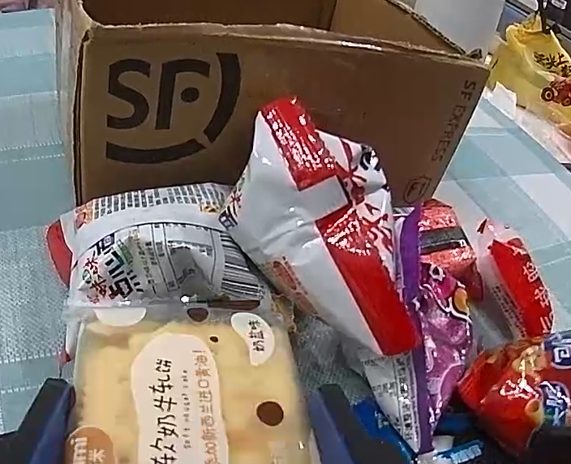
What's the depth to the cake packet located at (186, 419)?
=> 10.4 centimeters.
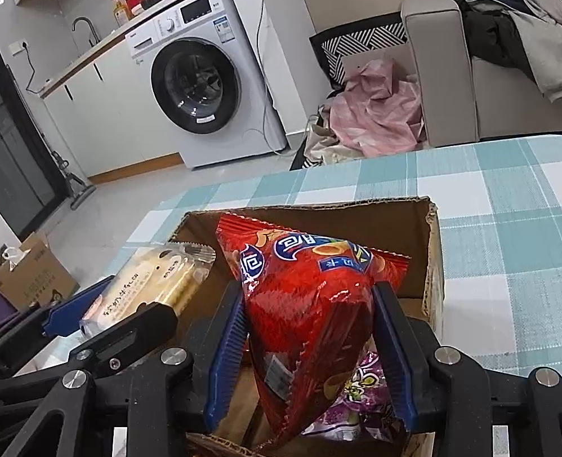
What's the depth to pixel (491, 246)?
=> 23.7 centimeters.
